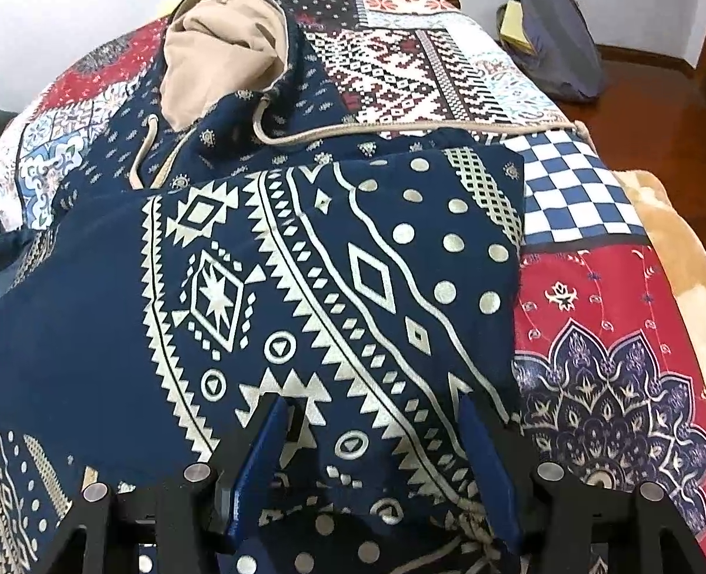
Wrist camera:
**What's the range from the camera to point (207, 236)? Measure in cm. Format: JSON**
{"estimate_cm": 15.2}

**What's the range from the camera to the quilt located at (616, 335)? Measure in cm. Format: JSON**
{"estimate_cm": 11.5}

**What's the range from the camera to point (311, 208)? Measure in cm. Format: JSON**
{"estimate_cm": 14.6}

